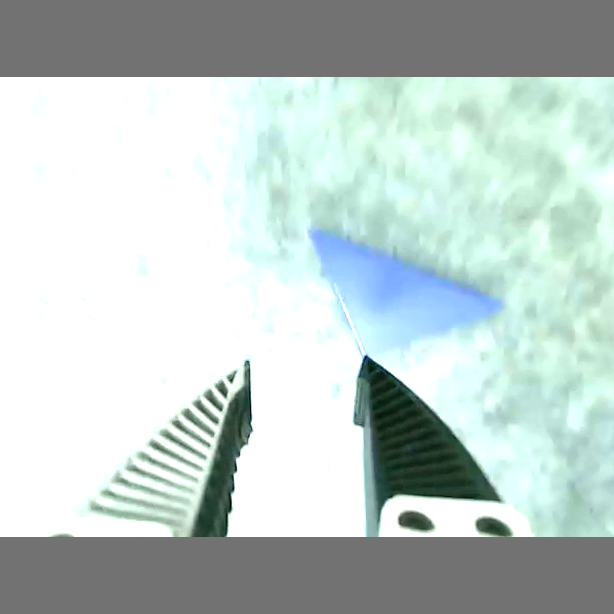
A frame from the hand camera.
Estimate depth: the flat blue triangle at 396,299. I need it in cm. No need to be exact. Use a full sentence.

The z-distance from the camera to the flat blue triangle at 396,299 is 15 cm.

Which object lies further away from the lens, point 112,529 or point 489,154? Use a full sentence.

Of point 112,529 and point 489,154, the one with the larger depth is point 489,154.

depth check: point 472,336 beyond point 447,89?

yes

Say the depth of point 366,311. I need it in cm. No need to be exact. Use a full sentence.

From the viewpoint of this photo, point 366,311 is 15 cm away.

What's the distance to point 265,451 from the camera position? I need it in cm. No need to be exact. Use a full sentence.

The estimated depth of point 265,451 from the camera is 17 cm.

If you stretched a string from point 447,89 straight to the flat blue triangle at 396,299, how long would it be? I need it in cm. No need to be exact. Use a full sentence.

From point 447,89 to the flat blue triangle at 396,299 it is 6 cm.

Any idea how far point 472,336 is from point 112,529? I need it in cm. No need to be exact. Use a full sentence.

Measured in 3D, the distance from point 472,336 to point 112,529 is 12 cm.

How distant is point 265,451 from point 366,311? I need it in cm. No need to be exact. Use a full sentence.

The direct distance between point 366,311 and point 265,451 works out to 7 cm.

